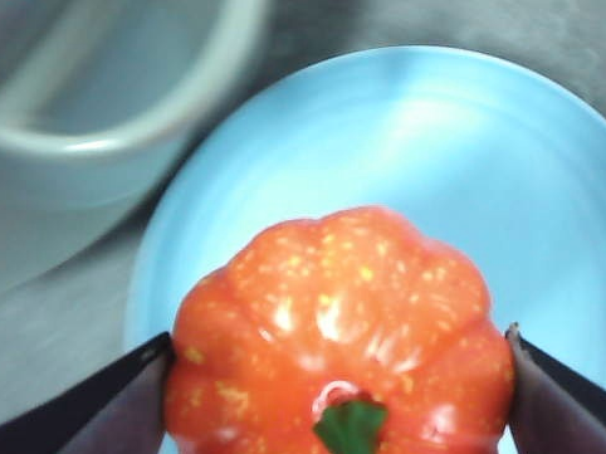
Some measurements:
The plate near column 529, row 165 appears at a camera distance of 228 millimeters.
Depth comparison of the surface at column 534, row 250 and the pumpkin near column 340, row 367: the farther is the surface at column 534, row 250.
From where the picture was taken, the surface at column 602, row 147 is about 212 millimeters away.
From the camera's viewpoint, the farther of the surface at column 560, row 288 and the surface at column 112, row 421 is the surface at column 560, row 288.
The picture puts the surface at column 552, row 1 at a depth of 240 millimeters.
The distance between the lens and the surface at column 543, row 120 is 219 millimeters.
